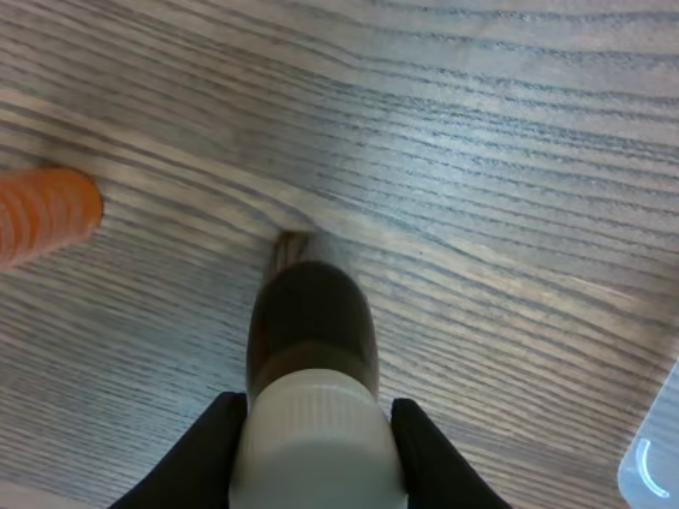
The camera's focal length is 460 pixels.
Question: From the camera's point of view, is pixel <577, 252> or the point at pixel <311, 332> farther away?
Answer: Pixel <577, 252>.

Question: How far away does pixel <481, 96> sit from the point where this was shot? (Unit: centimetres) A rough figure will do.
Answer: Around 17 centimetres.

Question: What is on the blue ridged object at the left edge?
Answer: The ridged object at the left is orange, not blue.

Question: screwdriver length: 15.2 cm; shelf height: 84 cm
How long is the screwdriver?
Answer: 15.2 cm

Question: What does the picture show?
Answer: A dark object with a ribbed white end sits between black gripper fingers over a wood-grain surface, with part of an orange object at the left and a translucent pale item at the right.

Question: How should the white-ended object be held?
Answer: Grip it gently by its sides, keeping it steady.

